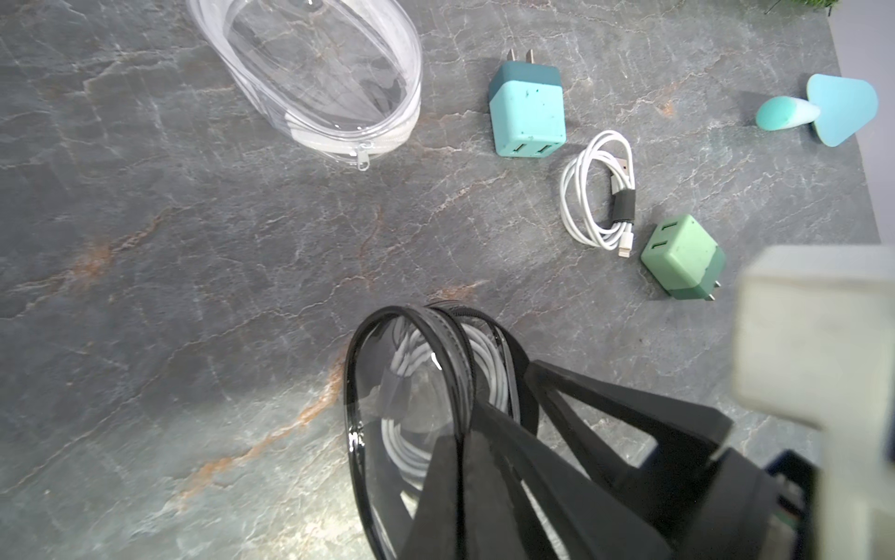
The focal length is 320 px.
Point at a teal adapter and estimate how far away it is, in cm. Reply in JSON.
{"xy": [526, 88], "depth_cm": 18.6}
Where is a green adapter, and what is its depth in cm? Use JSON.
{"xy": [685, 259], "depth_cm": 21.8}
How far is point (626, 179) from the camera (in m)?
0.23
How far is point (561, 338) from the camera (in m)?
0.21
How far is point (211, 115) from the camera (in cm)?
15.6
